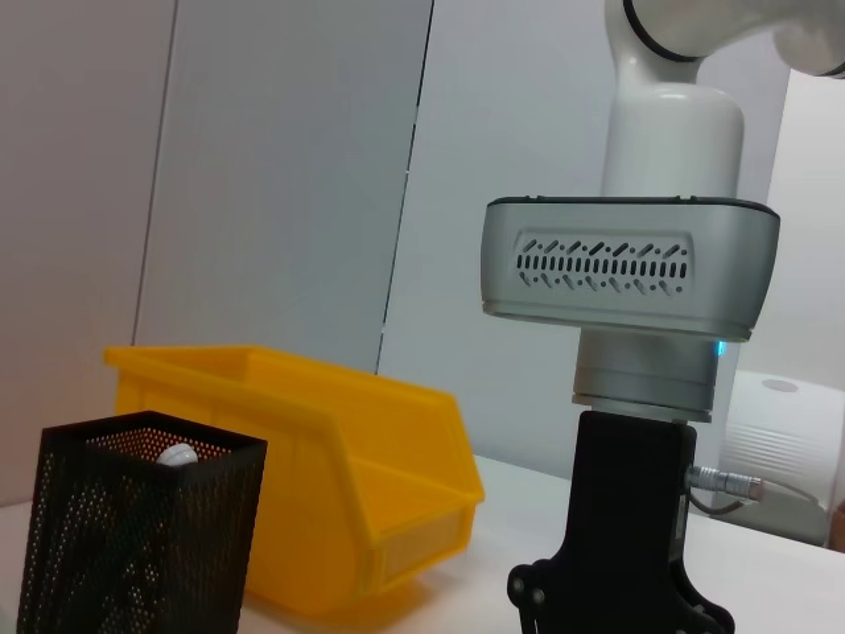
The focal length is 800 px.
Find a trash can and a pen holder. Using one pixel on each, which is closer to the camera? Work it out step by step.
Trash can: pixel (332, 462), depth ≈ 42.8 cm
Pen holder: pixel (139, 542), depth ≈ 33.2 cm
Depths: 33.2 < 42.8
Closer to the camera: pen holder
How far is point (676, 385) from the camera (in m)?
0.33
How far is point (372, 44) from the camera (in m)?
0.87
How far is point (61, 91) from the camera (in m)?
0.54
